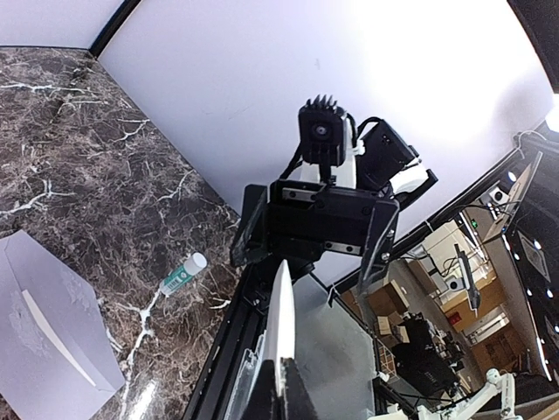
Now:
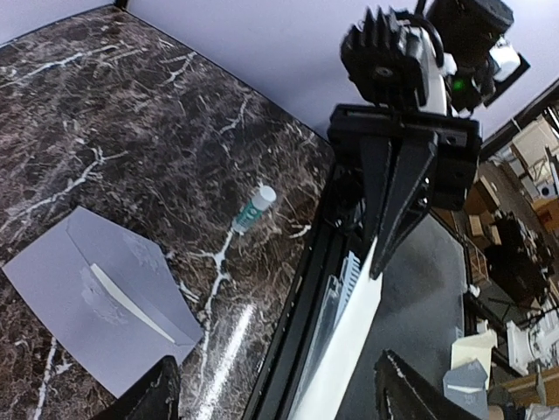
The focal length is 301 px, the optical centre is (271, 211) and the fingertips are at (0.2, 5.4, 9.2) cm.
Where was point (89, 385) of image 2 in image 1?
[3, 413]
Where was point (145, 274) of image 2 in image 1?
[75, 312]
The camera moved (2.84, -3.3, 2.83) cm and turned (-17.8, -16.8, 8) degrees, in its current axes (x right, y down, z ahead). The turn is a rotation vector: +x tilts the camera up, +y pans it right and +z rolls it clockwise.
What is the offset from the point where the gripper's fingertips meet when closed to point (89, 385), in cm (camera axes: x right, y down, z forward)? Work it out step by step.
Same point in image 1: (3, 413)
Lens distortion: too large to triangulate
Estimated depth ~ 23.3 cm
Right of the camera ~ -18.8 cm
Down from the camera ~ 17.9 cm
From the fingertips = (right, down, depth) - fingertips = (-18.8, 17.9, 23.3) - (0.2, 5.4, 9.2) = (-19.0, 12.5, 14.1) cm
Is that point where the fingertips would close? no
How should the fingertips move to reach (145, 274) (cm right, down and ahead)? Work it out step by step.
Same point in image 1: (75, 312)
Lens distortion: too large to triangulate
Estimated depth ~ 31.6 cm
Right of the camera ~ -14.4 cm
Down from the camera ~ 7.1 cm
From the fingertips = (right, down, depth) - fingertips = (-14.4, 7.1, 31.6) - (0.2, 5.4, 9.2) = (-14.6, 1.7, 22.4) cm
Is that point where the fingertips would close? no
